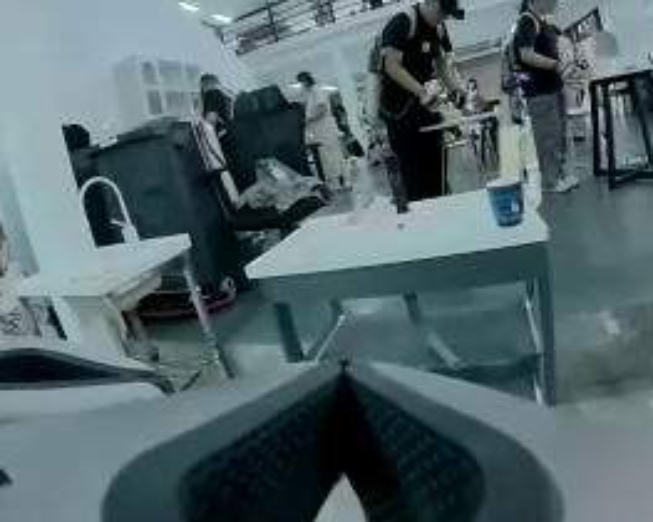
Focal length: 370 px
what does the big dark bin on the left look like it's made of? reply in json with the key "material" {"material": "plastic"}
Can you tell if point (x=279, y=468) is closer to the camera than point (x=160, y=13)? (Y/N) Y
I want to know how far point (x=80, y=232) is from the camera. 1.81 metres
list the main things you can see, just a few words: tables, a blue cup, people, dark bins, a gripper
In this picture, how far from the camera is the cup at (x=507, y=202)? 0.71 metres
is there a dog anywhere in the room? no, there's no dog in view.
